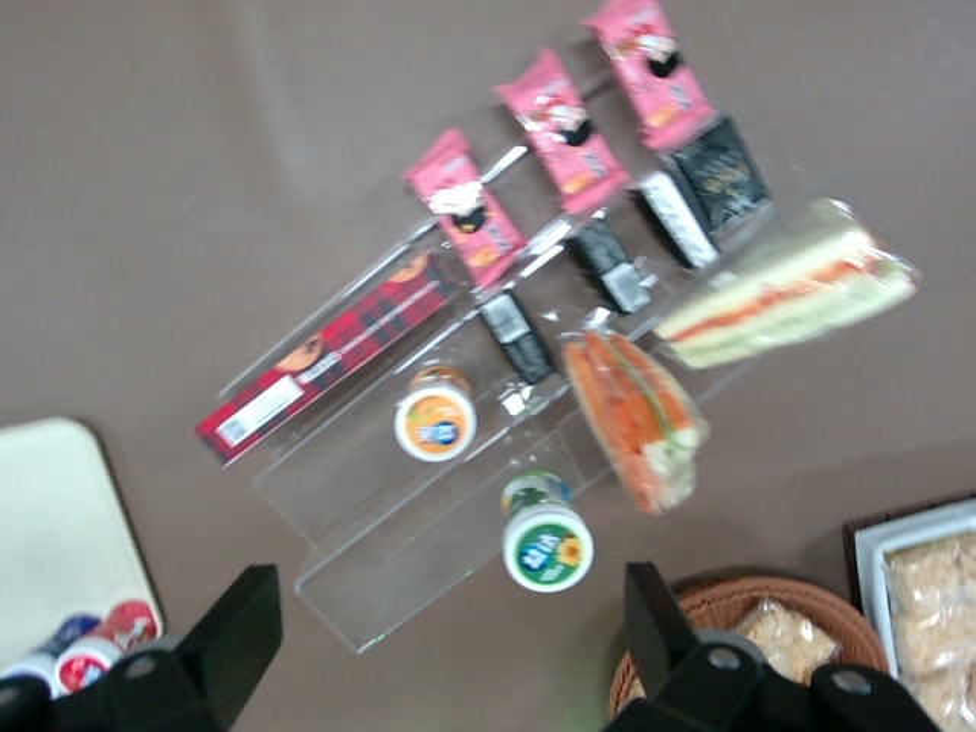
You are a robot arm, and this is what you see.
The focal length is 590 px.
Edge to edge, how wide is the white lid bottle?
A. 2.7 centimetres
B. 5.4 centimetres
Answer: B.
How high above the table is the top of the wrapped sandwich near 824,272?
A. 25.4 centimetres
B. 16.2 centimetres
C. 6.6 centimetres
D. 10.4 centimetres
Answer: A.
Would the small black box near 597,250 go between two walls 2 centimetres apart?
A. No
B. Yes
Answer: A.
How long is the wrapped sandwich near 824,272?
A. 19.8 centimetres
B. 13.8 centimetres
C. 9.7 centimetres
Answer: B.
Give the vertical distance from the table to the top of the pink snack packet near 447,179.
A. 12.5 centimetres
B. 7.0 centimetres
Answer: B.
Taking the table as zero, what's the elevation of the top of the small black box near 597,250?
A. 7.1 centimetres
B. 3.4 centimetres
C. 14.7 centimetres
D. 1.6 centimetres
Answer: C.
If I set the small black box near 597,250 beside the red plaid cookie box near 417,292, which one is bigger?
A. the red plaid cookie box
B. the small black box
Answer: A.
